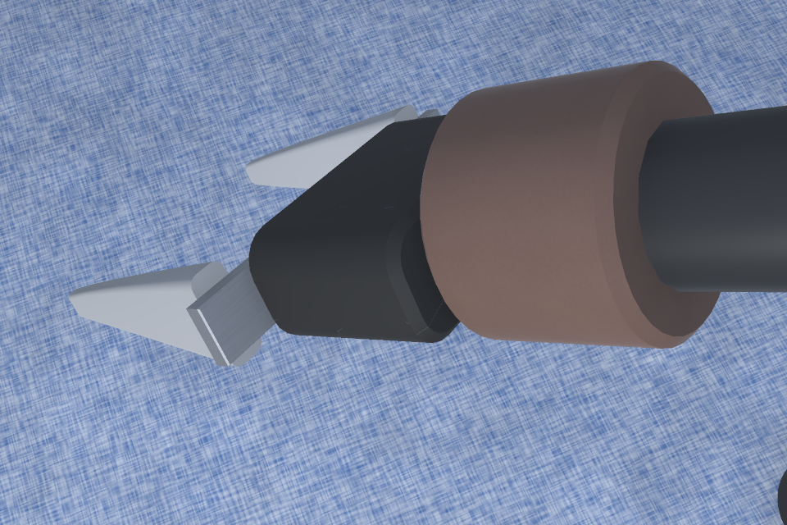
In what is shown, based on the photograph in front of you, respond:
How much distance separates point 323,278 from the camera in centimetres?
25.7

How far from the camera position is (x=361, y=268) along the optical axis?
9.69 inches

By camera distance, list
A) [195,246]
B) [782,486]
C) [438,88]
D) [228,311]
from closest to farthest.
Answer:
[228,311] → [782,486] → [195,246] → [438,88]

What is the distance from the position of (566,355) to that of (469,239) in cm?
45.4

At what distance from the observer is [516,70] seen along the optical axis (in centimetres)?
76.2

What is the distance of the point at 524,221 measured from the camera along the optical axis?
0.726 feet

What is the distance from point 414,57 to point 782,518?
0.427 meters

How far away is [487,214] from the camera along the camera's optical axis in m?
0.228

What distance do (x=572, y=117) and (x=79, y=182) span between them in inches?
22.46

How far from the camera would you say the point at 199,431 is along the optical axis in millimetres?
645

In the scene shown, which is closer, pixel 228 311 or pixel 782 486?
pixel 228 311

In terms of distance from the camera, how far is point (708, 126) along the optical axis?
214 mm

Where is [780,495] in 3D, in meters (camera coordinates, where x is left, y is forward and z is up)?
(-0.251, 0.623, -0.150)

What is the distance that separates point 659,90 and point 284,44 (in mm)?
580

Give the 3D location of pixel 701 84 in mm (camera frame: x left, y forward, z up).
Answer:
(-242, 759, 140)

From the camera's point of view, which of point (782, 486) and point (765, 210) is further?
point (782, 486)

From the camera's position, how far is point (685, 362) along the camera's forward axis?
2.192ft

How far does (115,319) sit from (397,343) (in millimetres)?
363

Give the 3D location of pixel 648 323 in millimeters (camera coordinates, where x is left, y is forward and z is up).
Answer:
(-58, 221, -14)

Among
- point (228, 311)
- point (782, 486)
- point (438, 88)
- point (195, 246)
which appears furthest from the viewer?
point (438, 88)

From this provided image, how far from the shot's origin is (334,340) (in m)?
0.671

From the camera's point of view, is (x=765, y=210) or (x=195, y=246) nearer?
(x=765, y=210)

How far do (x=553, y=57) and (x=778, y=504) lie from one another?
1.217 feet
